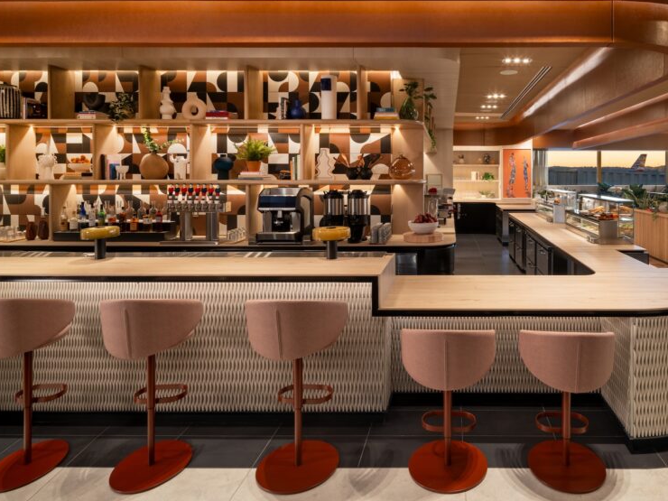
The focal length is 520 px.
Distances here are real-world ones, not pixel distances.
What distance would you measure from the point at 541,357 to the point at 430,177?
31.2 ft

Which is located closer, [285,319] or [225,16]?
[285,319]

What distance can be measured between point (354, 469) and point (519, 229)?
7.03 metres

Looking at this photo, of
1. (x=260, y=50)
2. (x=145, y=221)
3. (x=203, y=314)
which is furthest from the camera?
(x=145, y=221)

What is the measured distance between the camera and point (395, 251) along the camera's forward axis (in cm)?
512

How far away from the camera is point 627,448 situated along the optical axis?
9.66 feet

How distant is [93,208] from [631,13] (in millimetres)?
5313

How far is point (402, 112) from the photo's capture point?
5261mm

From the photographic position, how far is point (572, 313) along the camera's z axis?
2784mm

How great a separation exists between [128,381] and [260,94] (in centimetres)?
338

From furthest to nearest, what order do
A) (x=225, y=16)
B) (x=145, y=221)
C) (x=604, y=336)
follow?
1. (x=145, y=221)
2. (x=225, y=16)
3. (x=604, y=336)

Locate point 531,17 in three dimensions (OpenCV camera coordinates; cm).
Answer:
(142, -168, 368)

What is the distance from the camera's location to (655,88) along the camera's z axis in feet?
24.6

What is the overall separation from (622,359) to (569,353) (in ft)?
2.97

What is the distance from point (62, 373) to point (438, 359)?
242cm

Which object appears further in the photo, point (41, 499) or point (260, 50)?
point (260, 50)

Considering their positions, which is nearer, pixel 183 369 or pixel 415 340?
pixel 415 340

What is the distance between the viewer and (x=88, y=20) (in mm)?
3993

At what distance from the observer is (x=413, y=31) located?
3.74m

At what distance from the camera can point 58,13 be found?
13.2 ft

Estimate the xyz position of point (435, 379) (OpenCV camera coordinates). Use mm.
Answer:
(476, 601, 2461)

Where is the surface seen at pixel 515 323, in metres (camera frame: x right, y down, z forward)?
(1.23, 0.49, 3.54)

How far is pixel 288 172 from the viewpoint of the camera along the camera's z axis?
18.3 feet
